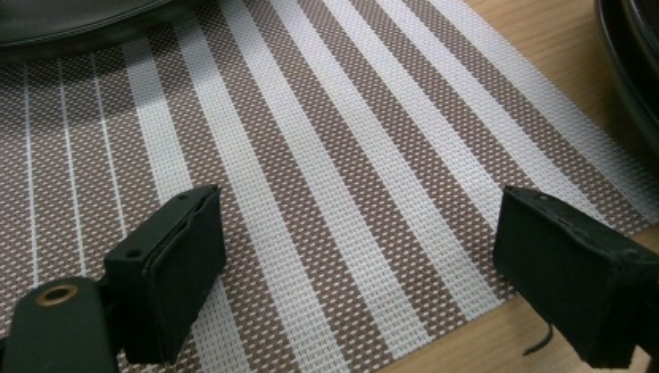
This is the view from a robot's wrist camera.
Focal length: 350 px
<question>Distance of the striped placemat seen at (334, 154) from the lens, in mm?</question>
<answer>119 millimetres.</answer>
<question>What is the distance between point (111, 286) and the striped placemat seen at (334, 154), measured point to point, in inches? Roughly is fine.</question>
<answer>3 inches.</answer>
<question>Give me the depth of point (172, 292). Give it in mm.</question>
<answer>66 millimetres.</answer>
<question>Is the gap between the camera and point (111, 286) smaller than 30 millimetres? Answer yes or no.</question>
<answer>No.</answer>
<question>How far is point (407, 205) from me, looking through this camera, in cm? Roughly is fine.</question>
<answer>11 centimetres.</answer>
